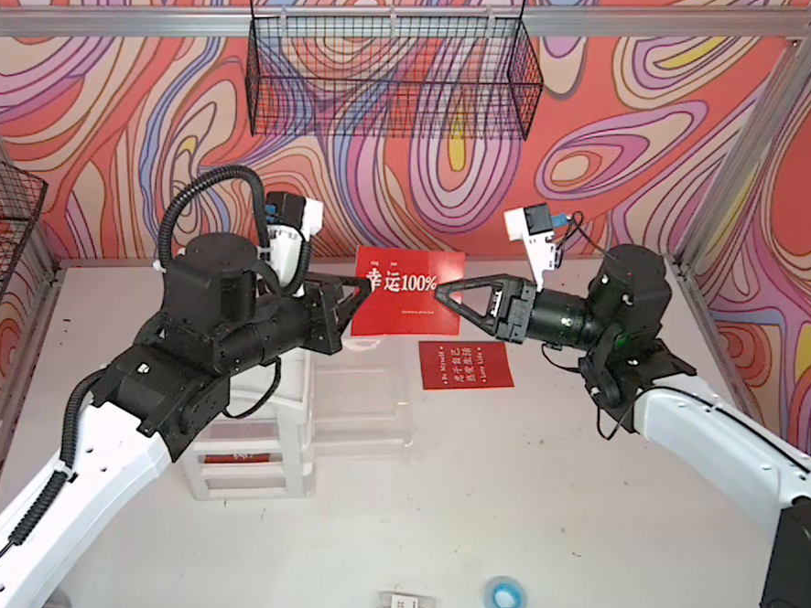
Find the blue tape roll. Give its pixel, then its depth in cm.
(506, 598), 84.6 cm
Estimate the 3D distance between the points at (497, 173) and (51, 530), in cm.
92.0
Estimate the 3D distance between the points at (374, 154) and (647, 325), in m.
0.59
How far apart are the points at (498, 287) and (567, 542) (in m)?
0.42
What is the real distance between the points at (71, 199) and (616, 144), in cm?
91.8
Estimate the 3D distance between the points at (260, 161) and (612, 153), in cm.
58.4
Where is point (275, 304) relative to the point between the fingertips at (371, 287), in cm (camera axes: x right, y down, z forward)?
-8.9, 2.0, -8.9
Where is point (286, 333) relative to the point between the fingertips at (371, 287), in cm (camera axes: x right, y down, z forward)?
-8.0, 4.6, -9.4
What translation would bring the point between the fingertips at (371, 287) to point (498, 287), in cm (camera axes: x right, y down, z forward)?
13.5, -0.1, 2.0
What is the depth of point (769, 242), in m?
1.03
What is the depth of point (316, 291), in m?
0.59
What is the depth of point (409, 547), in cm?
90.0
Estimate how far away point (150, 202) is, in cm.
117.0
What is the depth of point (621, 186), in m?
1.16
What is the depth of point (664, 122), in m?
1.06
